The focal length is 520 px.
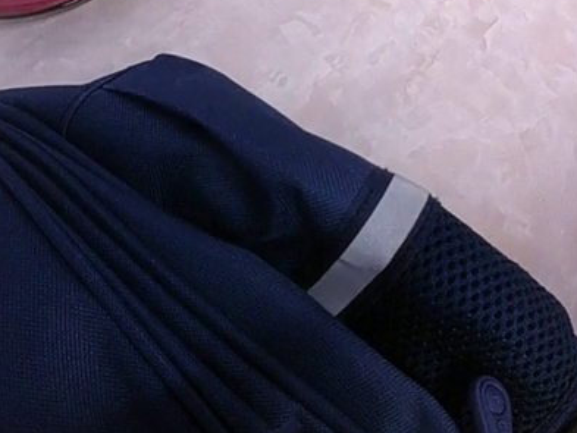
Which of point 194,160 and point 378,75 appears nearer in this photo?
point 194,160

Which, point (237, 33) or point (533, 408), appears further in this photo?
point (237, 33)

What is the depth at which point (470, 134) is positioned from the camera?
22.9cm

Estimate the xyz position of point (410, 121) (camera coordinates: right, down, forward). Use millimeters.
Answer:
(56, -43, 231)

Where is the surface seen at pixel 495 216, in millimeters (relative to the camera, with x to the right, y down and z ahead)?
(91, 0, 215)

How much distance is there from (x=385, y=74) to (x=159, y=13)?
0.123 metres

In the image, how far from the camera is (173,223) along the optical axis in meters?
0.145

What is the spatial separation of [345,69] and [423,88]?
3.8 centimetres

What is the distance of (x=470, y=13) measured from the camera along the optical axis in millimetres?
254

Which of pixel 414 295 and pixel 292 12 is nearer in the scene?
pixel 414 295

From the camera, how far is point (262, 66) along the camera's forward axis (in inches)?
9.55

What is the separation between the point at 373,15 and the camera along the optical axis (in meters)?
0.253

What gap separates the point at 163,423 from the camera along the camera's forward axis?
0.122 meters

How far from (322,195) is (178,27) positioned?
0.163 metres

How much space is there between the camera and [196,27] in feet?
0.827

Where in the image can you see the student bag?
(80,345)

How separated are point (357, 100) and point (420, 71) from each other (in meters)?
0.037

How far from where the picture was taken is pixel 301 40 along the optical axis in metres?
0.248
